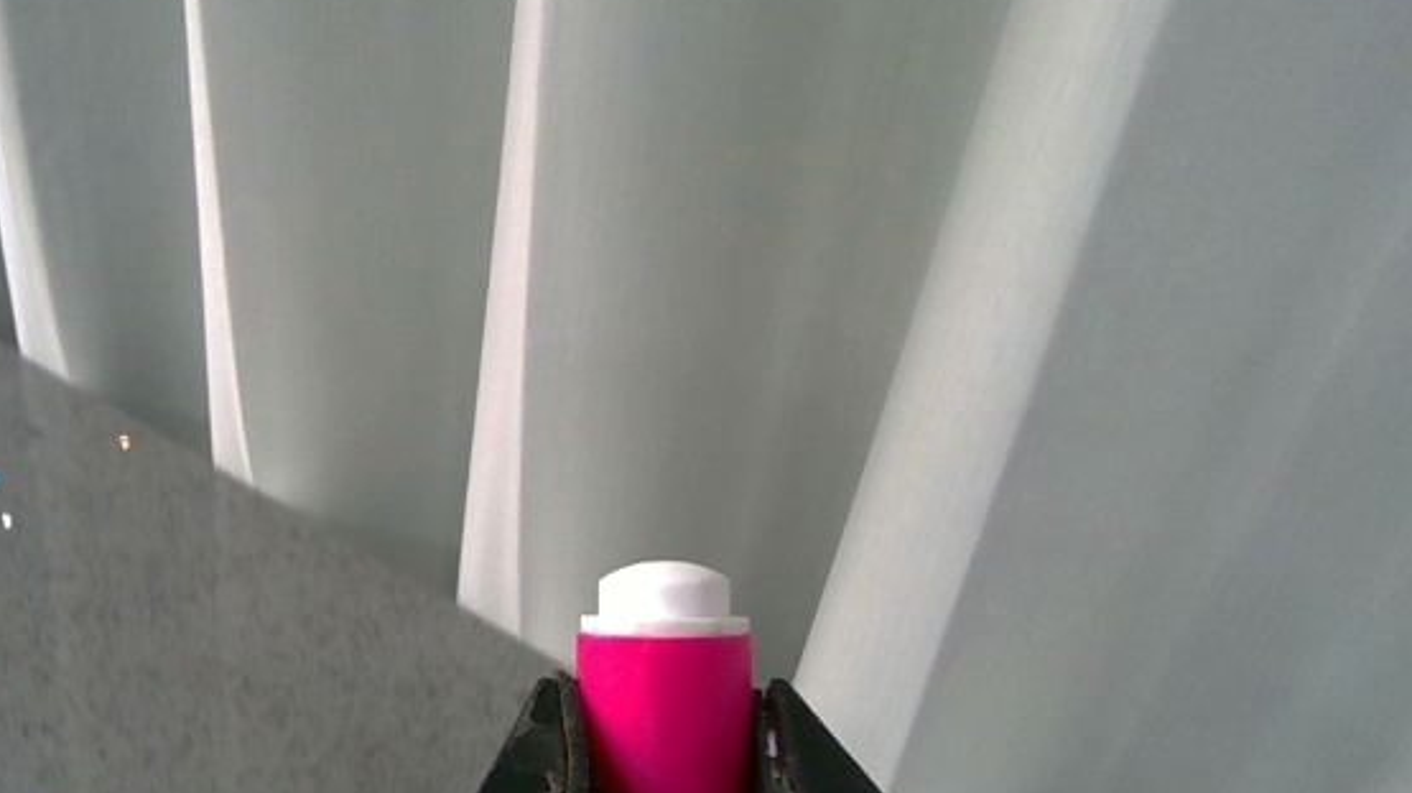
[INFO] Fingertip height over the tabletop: 24.9 centimetres
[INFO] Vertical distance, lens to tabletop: 32.1 centimetres
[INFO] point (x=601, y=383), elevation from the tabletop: 13.0 centimetres
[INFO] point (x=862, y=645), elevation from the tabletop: 7.3 centimetres
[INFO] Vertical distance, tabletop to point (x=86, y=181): 14.2 centimetres
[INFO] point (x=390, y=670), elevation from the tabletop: 0.0 centimetres
